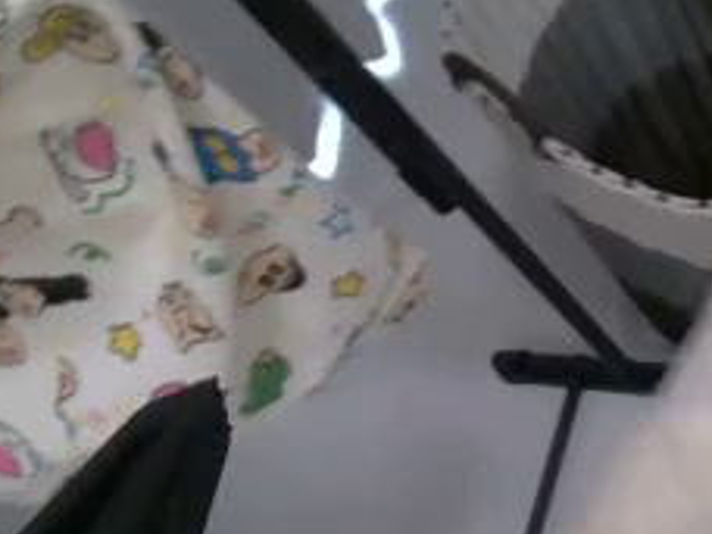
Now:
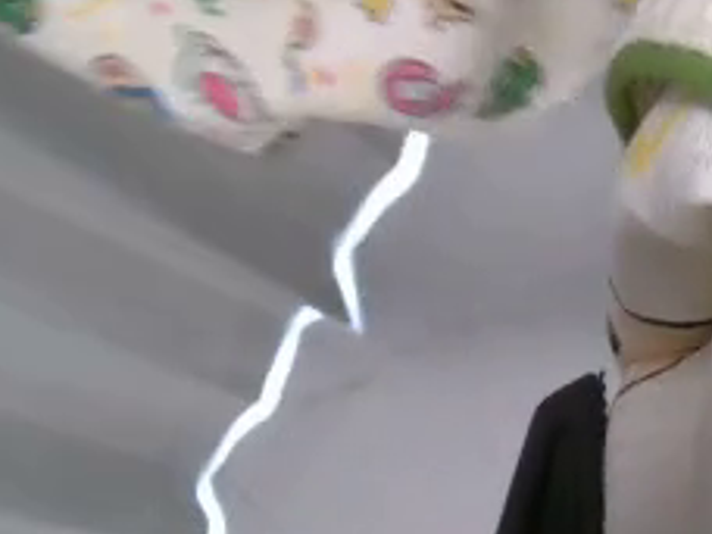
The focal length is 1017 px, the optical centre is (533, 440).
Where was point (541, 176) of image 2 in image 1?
[335, 444]
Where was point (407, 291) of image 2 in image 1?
out of view
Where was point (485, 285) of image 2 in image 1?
out of view
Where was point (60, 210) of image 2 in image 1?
out of view
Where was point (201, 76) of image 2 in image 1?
out of view
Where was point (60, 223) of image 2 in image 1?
out of view
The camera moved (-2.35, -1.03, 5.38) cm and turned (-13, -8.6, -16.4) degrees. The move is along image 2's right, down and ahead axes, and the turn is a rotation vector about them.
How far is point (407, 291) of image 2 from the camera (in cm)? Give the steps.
Same point in image 1: out of view, so can't triangulate
Estimated depth: about 146.9 cm
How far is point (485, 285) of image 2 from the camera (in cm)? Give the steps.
Same point in image 1: out of view, so can't triangulate
Estimated depth: about 140.8 cm
